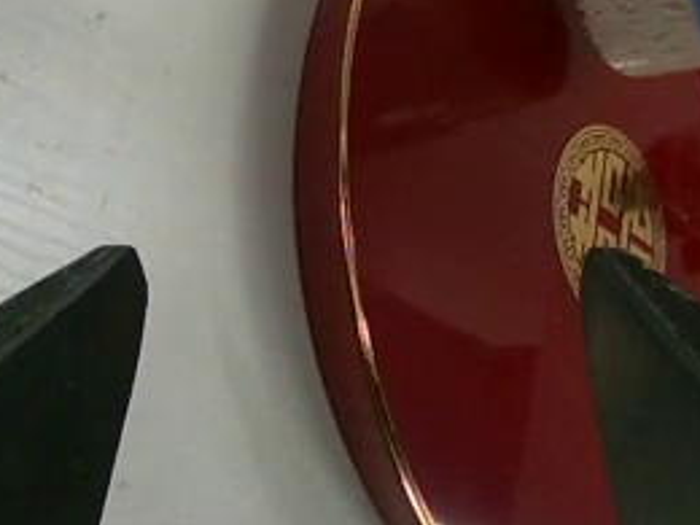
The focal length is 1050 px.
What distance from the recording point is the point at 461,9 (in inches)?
12.36

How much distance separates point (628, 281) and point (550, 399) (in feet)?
0.68

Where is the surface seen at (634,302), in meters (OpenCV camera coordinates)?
(0.032, 0.004, 0.118)

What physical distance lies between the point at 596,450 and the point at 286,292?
0.13 meters

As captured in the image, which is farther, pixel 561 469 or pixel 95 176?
pixel 561 469

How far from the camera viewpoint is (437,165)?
0.986 ft

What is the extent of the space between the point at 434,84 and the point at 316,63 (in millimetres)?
52

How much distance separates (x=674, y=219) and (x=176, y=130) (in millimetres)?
220

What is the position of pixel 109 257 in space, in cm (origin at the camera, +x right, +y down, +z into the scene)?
(-3.2, -0.1, 14.2)

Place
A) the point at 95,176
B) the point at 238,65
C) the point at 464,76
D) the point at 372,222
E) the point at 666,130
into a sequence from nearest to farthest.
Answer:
the point at 95,176, the point at 238,65, the point at 372,222, the point at 464,76, the point at 666,130

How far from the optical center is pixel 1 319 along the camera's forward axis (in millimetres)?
117

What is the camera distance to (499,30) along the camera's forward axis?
0.33 meters

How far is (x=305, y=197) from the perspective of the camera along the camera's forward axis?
0.26 metres

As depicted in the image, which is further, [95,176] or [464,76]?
[464,76]

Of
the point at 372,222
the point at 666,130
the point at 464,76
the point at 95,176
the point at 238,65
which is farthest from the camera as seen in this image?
the point at 666,130

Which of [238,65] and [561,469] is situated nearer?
[238,65]

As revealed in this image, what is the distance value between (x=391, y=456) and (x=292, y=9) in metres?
0.12

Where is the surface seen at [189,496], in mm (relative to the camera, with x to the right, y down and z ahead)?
(-35, 51, 240)

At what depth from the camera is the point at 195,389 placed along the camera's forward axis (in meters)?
0.24

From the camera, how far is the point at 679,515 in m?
0.10

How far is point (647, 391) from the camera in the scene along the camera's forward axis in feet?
0.37

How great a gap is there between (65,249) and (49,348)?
0.366 ft

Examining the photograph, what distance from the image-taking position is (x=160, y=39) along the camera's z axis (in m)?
0.24
